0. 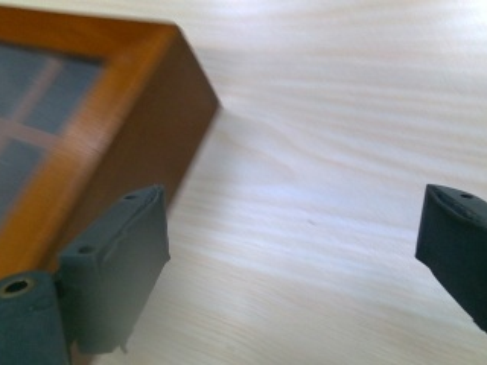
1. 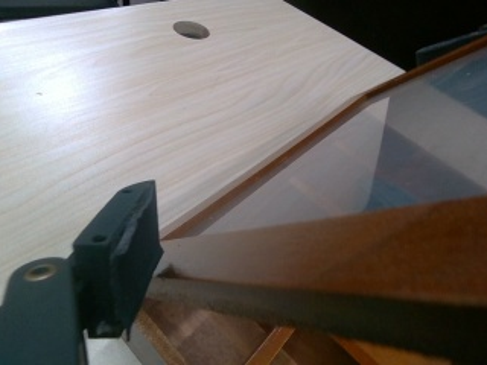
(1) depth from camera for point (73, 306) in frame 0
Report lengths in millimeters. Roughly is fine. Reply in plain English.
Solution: 68 mm.
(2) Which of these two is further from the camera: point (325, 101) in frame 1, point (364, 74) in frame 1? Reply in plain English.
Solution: Point (364, 74) in frame 1 sits farther back.
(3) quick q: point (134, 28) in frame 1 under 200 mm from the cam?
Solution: no
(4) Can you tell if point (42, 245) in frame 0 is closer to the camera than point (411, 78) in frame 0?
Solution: yes
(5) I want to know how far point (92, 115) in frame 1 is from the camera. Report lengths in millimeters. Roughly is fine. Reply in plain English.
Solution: I'd estimate 286 mm.
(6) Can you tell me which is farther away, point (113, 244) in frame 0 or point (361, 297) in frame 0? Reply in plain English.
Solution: The more distant is point (361, 297) in frame 0.
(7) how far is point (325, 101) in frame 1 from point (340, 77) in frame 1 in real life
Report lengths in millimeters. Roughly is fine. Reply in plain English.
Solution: Roughly 77 mm in a straight line.
